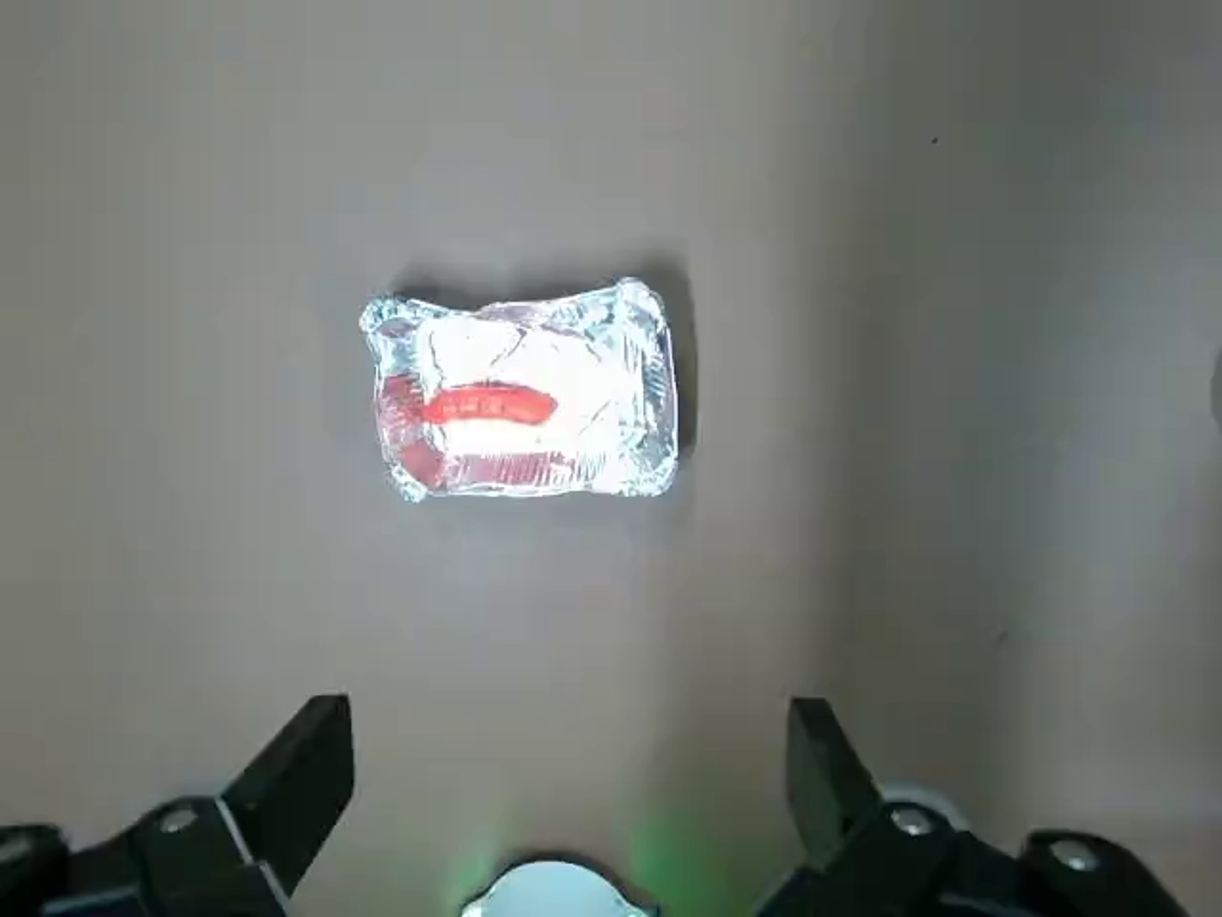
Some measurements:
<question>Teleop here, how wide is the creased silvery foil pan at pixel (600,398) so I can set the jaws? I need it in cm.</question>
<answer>14.3 cm</answer>
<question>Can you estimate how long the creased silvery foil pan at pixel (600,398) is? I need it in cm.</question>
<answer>22.4 cm</answer>
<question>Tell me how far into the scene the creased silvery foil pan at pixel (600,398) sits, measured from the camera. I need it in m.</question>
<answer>0.572 m</answer>
